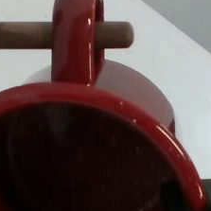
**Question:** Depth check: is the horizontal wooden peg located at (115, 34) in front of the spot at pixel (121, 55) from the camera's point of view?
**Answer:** Yes

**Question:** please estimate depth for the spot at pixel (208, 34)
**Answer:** 45.0 in

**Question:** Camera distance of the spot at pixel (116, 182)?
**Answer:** 9.7 in

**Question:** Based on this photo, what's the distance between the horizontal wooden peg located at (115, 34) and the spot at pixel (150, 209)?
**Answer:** 3.2 in

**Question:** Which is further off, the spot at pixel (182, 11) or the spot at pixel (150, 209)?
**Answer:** The spot at pixel (182, 11)

